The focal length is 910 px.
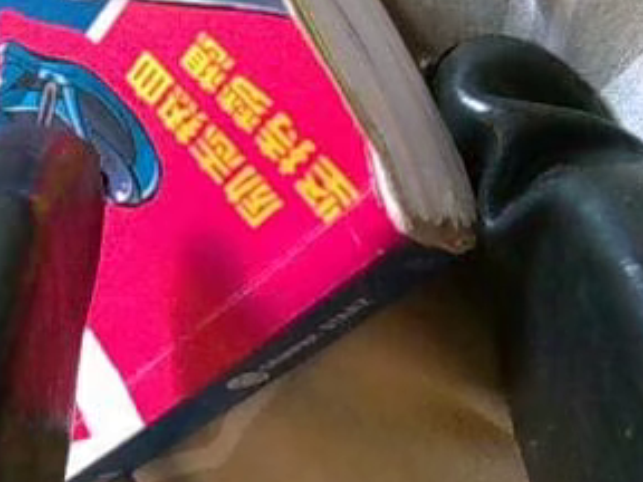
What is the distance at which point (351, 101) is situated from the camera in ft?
0.28

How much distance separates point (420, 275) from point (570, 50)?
0.095 feet

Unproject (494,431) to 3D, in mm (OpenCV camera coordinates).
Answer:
(19, 21, 100)

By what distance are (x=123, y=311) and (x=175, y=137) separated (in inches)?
0.95

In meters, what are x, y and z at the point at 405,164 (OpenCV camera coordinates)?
(0.007, -0.007, 0.082)

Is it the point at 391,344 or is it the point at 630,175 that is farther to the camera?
the point at 391,344

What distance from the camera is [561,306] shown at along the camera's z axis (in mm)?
75

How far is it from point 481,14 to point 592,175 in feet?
0.10

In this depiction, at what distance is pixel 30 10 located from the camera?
0.413ft

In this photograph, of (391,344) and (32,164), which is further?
(391,344)

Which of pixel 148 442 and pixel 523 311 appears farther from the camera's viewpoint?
pixel 148 442

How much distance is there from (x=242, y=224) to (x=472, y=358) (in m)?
0.03

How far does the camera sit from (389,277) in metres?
0.09

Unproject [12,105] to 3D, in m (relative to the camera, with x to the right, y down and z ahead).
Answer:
(-0.047, -0.021, 0.133)

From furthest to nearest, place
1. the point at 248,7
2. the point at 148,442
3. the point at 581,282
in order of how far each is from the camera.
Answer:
the point at 148,442 → the point at 248,7 → the point at 581,282

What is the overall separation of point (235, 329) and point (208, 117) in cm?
2.4

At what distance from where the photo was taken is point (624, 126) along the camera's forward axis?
0.09 metres

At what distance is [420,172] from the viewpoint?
82mm

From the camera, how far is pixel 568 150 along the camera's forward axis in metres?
0.08

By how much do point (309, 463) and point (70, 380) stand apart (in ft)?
0.13

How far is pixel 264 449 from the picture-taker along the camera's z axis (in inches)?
4.52

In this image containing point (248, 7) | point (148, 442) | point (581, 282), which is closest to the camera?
point (581, 282)

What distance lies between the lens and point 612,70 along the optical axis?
9.0 centimetres
